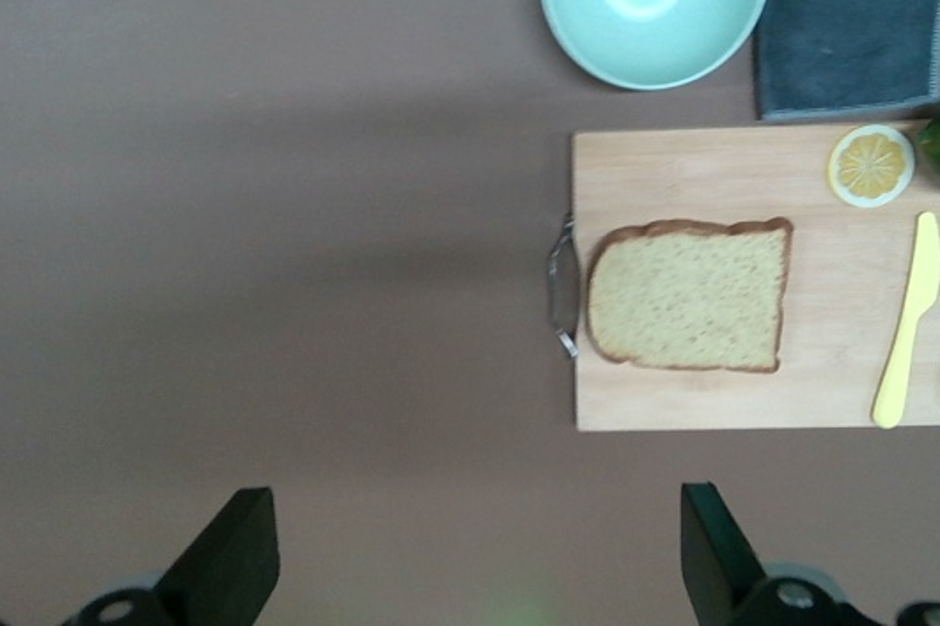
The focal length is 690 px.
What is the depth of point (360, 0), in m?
0.458
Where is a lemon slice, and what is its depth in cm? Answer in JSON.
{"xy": [873, 155], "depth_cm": 46.7}
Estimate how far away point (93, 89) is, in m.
0.482
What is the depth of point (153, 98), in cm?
48.2
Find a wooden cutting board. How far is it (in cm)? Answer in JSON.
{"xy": [728, 176], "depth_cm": 47.9}
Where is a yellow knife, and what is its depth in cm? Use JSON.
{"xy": [921, 295], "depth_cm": 49.8}
